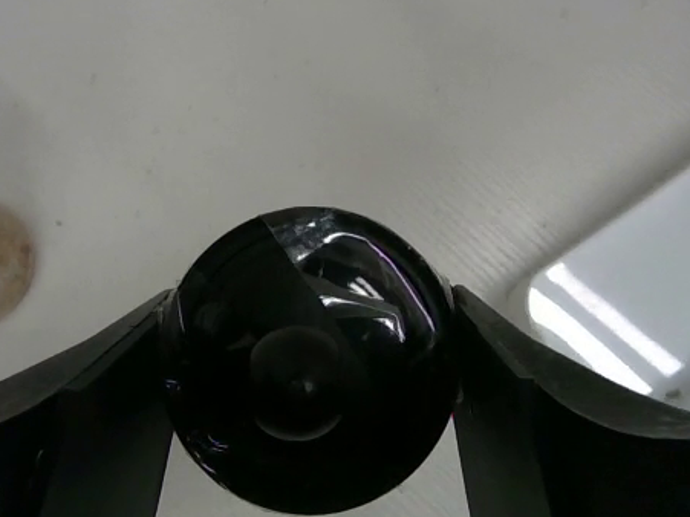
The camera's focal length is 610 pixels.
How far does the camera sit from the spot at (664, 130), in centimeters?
The spot at (664, 130) appears at a camera distance of 28.5 centimeters.

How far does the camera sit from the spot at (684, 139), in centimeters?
The spot at (684, 139) appears at a camera distance of 28.4 centimeters.

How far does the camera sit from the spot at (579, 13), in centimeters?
The spot at (579, 13) appears at a camera distance of 29.6 centimeters.

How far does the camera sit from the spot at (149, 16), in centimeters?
The spot at (149, 16) appears at a camera distance of 30.1 centimeters.

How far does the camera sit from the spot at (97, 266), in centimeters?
The spot at (97, 266) appears at a camera distance of 28.2 centimeters.

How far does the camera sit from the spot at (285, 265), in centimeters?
The spot at (285, 265) appears at a camera distance of 12.5 centimeters.

